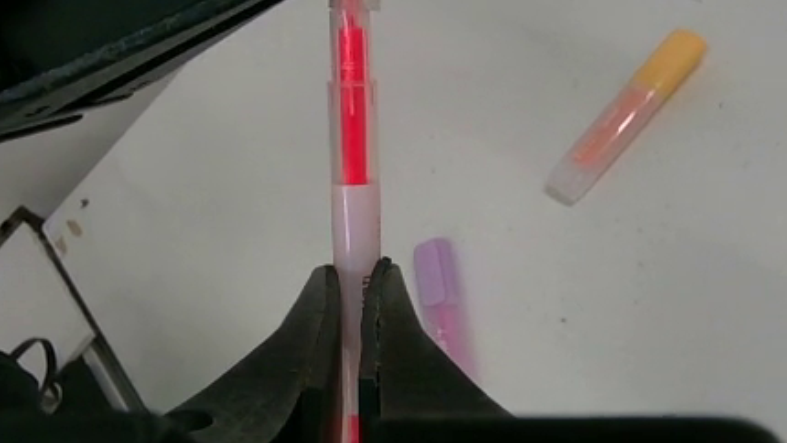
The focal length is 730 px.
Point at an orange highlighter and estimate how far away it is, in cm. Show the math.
Location: (628, 114)
Endpoints: (554, 197), (697, 34)
Span in the image = √((697 − 554)² + (197 − 34)²) = 217 px
Actual span ≈ 12.1 cm
Distance = focal length × actual span ÷ span in the image = 730 × 12.1 ÷ 217 = 40.7 cm
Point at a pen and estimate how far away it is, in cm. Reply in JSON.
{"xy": [348, 92], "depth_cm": 14.1}
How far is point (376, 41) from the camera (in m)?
0.564
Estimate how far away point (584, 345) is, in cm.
36.3
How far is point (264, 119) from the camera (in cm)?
58.4
